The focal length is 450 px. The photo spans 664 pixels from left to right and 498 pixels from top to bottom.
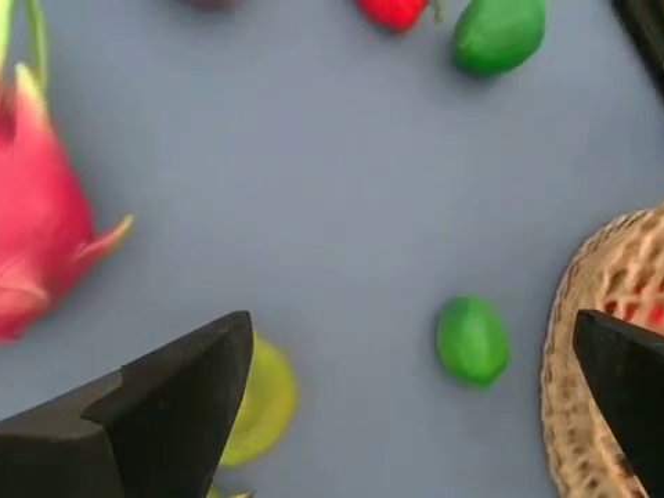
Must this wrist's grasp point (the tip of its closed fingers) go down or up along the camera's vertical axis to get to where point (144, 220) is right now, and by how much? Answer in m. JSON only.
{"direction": "up", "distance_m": 0.038}

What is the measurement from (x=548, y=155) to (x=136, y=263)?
36.8cm

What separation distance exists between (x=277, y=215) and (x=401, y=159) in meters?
0.115

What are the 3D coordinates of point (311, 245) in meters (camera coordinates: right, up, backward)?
(-0.014, 0.003, -0.331)

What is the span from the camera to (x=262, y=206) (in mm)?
325

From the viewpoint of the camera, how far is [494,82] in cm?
40.9

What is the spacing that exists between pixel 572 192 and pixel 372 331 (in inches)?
9.81

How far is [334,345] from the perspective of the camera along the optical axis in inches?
12.75

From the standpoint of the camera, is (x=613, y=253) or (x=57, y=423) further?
(x=613, y=253)

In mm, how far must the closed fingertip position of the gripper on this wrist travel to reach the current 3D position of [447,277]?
264

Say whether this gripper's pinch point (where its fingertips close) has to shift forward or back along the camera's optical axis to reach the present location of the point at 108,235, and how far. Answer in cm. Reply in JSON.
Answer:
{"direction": "forward", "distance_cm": 15.1}

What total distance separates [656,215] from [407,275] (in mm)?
202

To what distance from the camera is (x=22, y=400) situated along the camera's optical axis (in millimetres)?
266

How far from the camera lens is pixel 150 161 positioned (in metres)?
0.307

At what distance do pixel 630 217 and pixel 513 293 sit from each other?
0.153 m

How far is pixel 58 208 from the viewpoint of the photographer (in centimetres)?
22.9

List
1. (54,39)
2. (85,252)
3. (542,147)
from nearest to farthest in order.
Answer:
(85,252)
(54,39)
(542,147)

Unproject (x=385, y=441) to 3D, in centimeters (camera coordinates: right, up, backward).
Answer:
(3.9, -14.1, -32.4)

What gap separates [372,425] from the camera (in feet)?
1.059

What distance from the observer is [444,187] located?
374 millimetres

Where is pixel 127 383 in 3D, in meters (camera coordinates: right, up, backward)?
(-0.031, -0.021, -0.071)

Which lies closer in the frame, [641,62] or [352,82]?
[352,82]

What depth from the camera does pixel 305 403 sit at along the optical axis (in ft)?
1.022

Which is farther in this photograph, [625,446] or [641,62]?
[641,62]

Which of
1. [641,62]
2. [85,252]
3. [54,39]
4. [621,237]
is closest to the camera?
[85,252]

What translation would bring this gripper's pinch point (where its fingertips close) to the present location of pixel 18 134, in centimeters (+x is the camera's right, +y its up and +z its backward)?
(-16.7, 7.4, -11.6)

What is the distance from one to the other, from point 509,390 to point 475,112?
24.6cm
